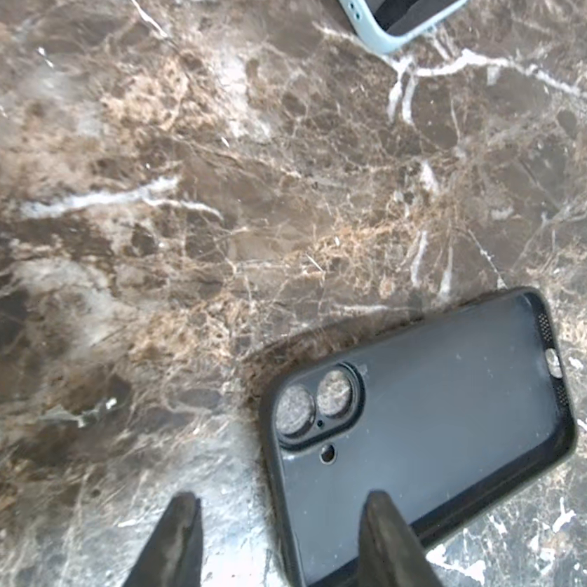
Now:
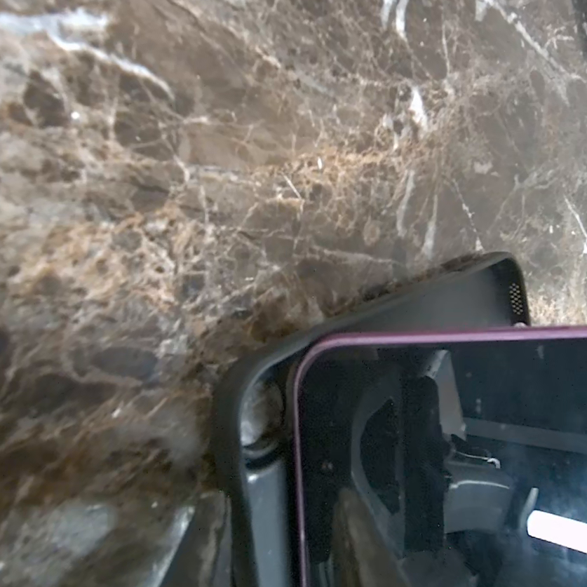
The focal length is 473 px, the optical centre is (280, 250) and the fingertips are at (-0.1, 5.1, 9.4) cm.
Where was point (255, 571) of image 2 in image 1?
[290, 527]
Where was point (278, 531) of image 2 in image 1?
[310, 497]
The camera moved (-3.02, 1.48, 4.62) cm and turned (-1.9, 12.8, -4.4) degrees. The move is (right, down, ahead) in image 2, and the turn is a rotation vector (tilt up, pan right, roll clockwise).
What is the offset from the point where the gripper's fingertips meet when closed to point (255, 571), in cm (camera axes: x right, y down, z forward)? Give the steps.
Match in image 1: (290, 527)
Lens distortion: small
With the camera's turn undone = (290, 527) rotated by (1.9, -12.8, 4.4) degrees = (163, 509)
Parallax in x = 163 - 255 = -92 px
Pixels from centre = 163 - 280 = -117 px
Depth = (focal length * move right - pixels from centre * move ahead) / parallax = (473 * (-3.02) - (-117) * 4.62) / (-92) = (-1428.46 - (-540.54)) / (-92) = -887.92 / (-92) = 9.7 cm
Right of the camera: about -0.5 cm
Down from the camera: about 6.1 cm
Offset = (right, down, depth) - fingertips = (-0.5, 6.1, 9.7) - (-0.1, 5.1, 9.4) = (-0.4, 1.0, 0.3) cm
Between the fingers? maybe
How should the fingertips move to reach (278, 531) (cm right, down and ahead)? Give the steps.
Match in image 1: (310, 497)
Lens distortion: small
With the camera's turn undone = (310, 497) rotated by (1.9, -12.8, 4.4) degrees = (186, 478)
Parallax in x = 186 - 278 = -92 px
Pixels from centre = 186 - 280 = -94 px
Depth = (focal length * move right - pixels from centre * move ahead) / parallax = (473 * (-3.02) - (-94) * 4.62) / (-92) = (-1428.46 - (-434.28)) / (-92) = -994.18 / (-92) = 10.8 cm
Right of the camera: about 0.0 cm
Down from the camera: about 6.0 cm
Offset = (right, down, depth) - fingertips = (0.0, 6.0, 10.8) - (-0.1, 5.1, 9.4) = (0.1, 0.9, 1.4) cm
Between the fingers? maybe
